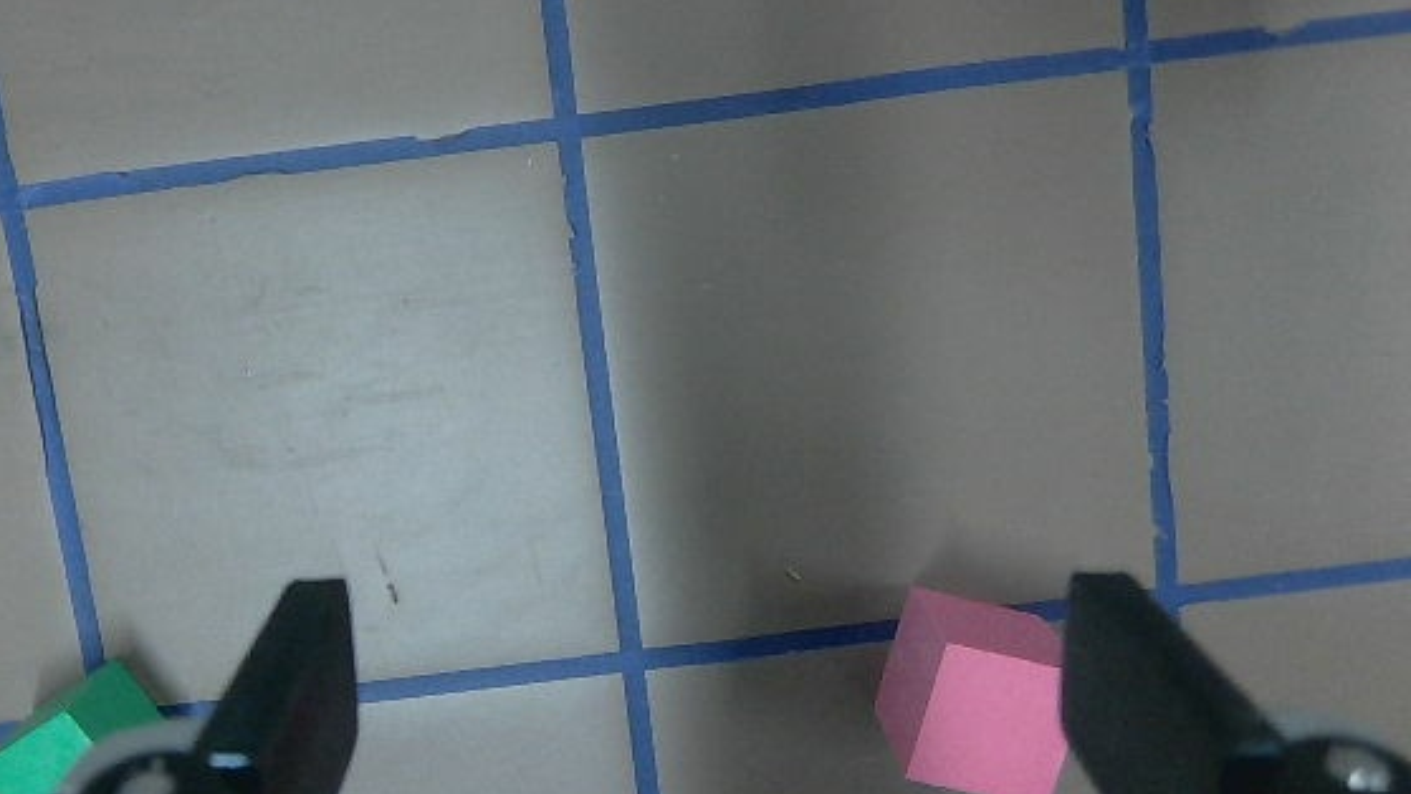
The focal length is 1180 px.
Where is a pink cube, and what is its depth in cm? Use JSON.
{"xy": [974, 668], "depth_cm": 46.5}
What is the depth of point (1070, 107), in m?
0.493
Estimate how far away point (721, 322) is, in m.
0.505
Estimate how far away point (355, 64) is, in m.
0.490
